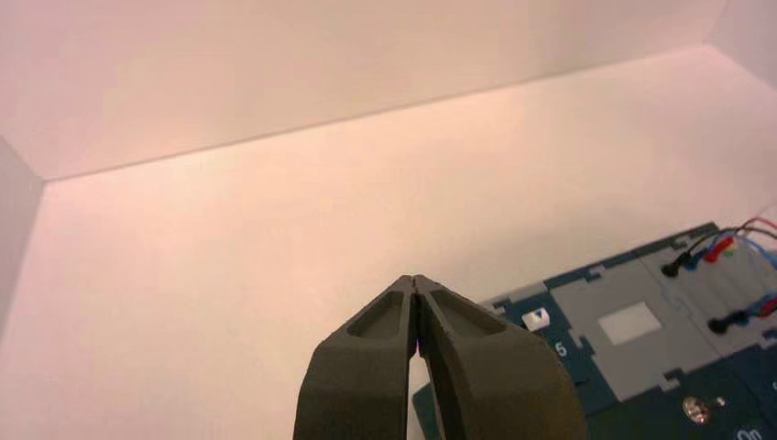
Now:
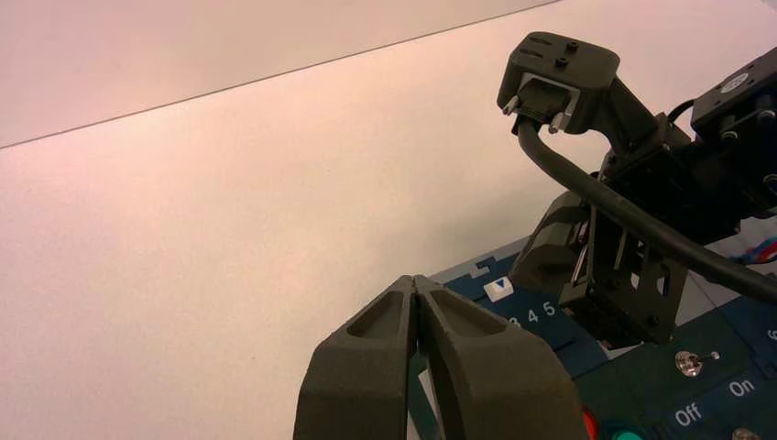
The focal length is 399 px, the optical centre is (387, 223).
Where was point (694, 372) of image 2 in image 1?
[702, 418]
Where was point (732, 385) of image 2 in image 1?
[740, 434]
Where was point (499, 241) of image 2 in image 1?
[514, 287]
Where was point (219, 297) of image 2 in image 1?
[248, 324]
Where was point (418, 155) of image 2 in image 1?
[439, 203]
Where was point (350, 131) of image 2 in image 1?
[377, 179]
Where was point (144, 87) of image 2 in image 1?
[195, 131]
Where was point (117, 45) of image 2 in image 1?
[178, 94]
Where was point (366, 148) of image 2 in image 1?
[391, 194]
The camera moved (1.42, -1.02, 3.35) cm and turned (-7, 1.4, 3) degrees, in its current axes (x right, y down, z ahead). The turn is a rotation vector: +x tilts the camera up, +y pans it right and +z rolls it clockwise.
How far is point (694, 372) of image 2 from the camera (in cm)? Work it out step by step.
Match in image 1: (702, 418)
Lens distortion: small
Corrected for the turn = (702, 418) rotated by (7, -1.4, -3) degrees = (680, 343)
Parallax in y = 343 - 372 = -29 px
Pixels from centre = 343 - 223 = 120 px
Depth = (focal length · move down - pixels from centre · move ahead) / parallax = (399 · (-1.02) - 120 · 3.35) / (-29) = (-406.98 - 402) / (-29) = -808.98 / (-29) = 27.9 cm
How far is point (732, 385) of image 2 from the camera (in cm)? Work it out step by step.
Match in image 1: (740, 434)
Lens distortion: small
Corrected for the turn = (740, 434) rotated by (7, -1.4, -3) degrees = (714, 355)
Parallax in y = 355 - 385 = -30 px
Pixels from centre = 355 - 223 = 132 px
Depth = (focal length · move down - pixels from centre · move ahead) / parallax = (399 · (-1.02) - 132 · 3.35) / (-30) = (-406.98 - 442.2) / (-30) = -849.18 / (-30) = 28.3 cm
